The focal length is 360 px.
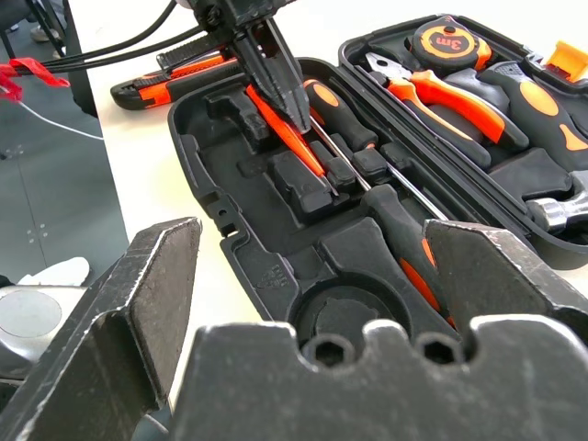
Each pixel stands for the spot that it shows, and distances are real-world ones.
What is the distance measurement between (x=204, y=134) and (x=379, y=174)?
0.420 ft

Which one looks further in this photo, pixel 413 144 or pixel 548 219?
pixel 413 144

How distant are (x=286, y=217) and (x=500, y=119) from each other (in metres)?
0.157

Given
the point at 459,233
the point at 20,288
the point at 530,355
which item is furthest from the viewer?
the point at 20,288

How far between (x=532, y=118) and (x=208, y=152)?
218mm

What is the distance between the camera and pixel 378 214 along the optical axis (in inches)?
8.12

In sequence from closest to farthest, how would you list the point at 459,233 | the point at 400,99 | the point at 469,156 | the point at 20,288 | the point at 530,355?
the point at 530,355 < the point at 459,233 < the point at 469,156 < the point at 400,99 < the point at 20,288

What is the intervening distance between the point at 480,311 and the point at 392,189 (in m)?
0.140

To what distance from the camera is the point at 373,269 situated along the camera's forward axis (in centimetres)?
18.4

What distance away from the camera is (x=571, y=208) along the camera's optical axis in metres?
0.195

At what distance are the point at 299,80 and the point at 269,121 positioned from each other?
0.108 ft

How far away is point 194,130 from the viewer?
0.861 feet

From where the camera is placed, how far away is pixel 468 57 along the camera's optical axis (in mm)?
281

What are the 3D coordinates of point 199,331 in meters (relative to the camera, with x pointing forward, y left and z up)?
(0.053, 0.013, -0.016)

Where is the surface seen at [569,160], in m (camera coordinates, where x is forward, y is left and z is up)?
(0.216, -0.168, 0.037)

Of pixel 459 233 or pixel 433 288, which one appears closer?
pixel 459 233

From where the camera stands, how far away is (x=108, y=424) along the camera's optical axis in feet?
0.201

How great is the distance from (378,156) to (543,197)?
0.320ft

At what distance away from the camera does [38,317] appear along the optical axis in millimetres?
334

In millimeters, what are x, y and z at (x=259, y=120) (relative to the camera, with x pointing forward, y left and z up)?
(251, 20, 69)

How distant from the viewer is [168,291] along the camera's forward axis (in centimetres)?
7.4

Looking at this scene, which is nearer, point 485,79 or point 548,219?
point 548,219

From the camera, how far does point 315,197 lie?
8.43 inches
